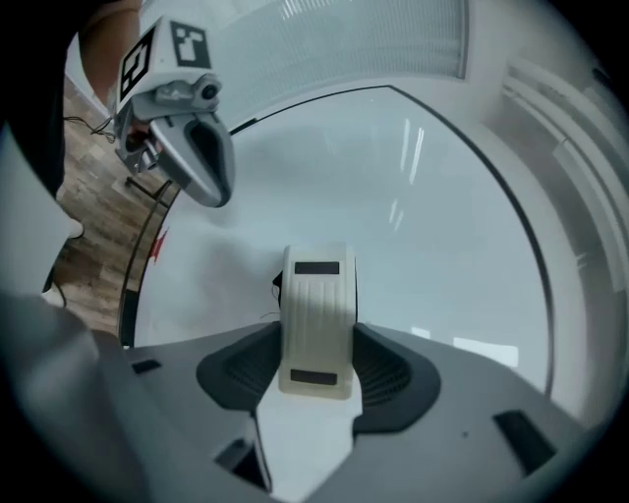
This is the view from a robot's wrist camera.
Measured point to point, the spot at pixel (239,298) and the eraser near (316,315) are 142 millimetres apart.
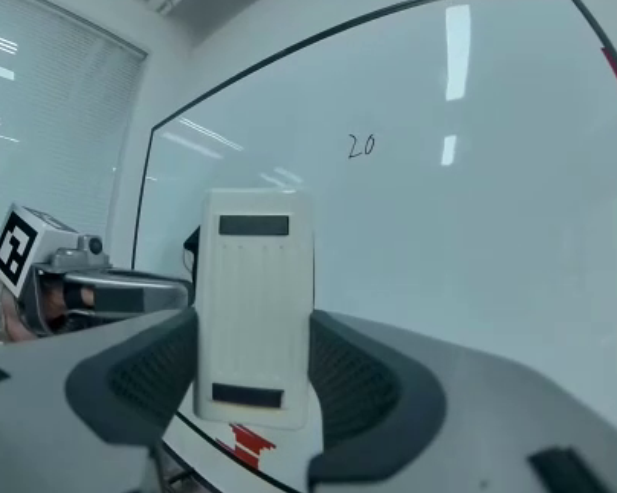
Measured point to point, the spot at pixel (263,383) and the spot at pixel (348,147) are 346 millimetres apart.
